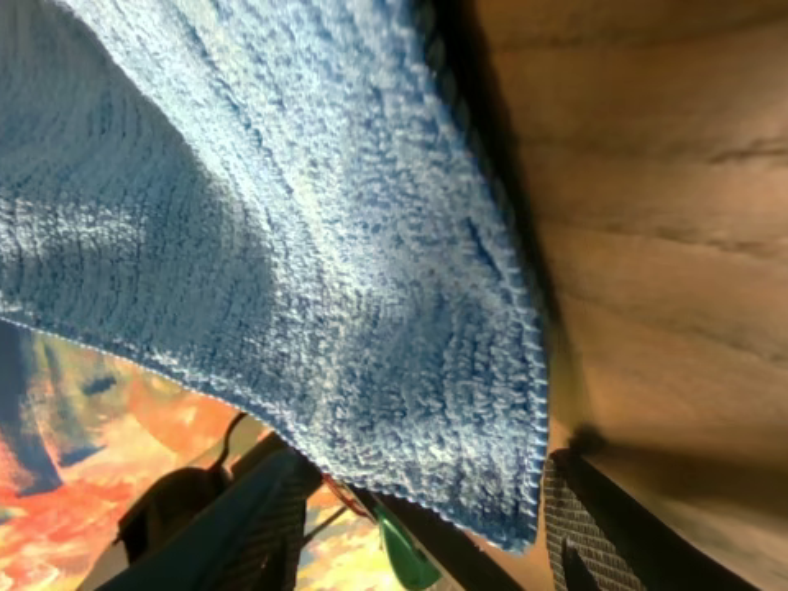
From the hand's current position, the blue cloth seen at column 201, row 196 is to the left.
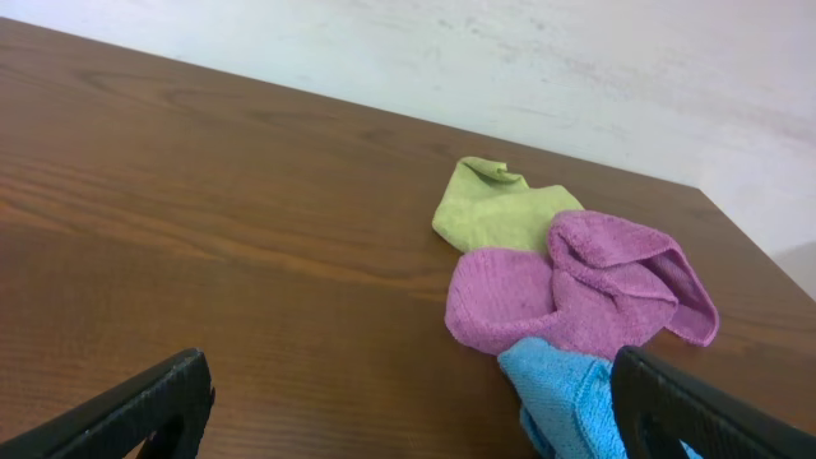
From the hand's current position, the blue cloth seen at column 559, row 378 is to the right.
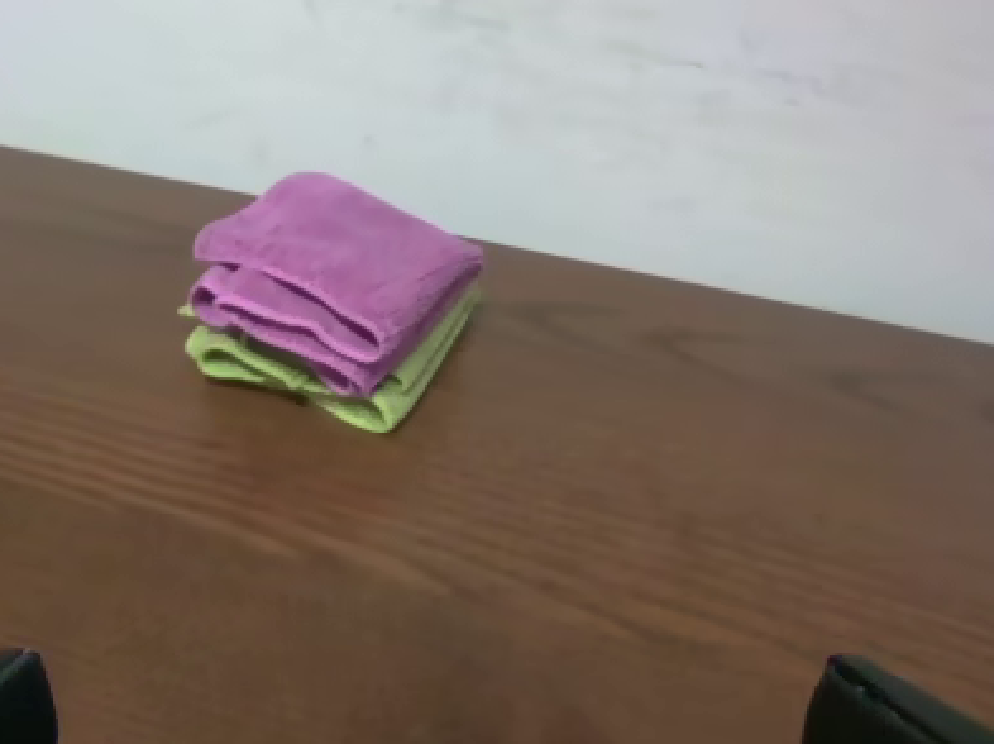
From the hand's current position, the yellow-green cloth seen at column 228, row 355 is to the left.
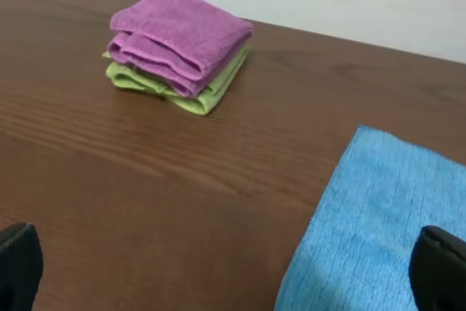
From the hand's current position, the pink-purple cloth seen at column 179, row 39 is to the left.
